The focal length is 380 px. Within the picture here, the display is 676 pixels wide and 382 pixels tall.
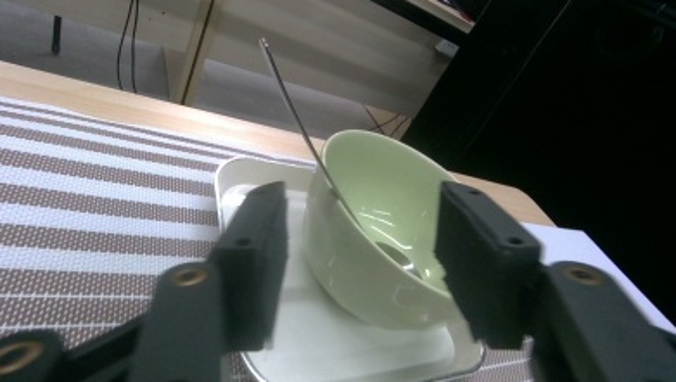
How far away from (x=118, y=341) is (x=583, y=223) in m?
1.38

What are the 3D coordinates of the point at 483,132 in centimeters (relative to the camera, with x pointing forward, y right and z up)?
(138.2, 53.0, 21.5)

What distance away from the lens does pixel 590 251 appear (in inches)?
18.37

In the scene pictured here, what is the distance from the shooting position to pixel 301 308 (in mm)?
196

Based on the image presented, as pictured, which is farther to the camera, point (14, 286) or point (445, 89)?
point (445, 89)

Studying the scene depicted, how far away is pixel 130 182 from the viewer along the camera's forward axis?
0.20 metres

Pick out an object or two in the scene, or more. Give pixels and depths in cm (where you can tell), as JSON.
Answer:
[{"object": "thin metal spoon", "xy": [299, 118]}, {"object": "small white square dish", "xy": [350, 362], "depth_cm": 18.8}, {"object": "pale green round bowl", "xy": [374, 232]}]

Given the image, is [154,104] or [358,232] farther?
[154,104]

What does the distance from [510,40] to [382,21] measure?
0.50 metres

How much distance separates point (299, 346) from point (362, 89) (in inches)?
62.96

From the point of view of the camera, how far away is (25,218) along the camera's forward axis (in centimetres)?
16.2

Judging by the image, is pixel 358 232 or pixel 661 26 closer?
pixel 358 232

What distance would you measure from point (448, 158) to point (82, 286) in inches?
55.48

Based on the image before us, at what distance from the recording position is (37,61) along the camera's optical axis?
1250mm

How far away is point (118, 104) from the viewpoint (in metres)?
0.28

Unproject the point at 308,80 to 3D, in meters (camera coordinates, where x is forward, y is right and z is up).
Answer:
(1.550, -0.123, 0.459)

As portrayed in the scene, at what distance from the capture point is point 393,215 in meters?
0.26

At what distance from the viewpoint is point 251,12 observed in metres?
1.27
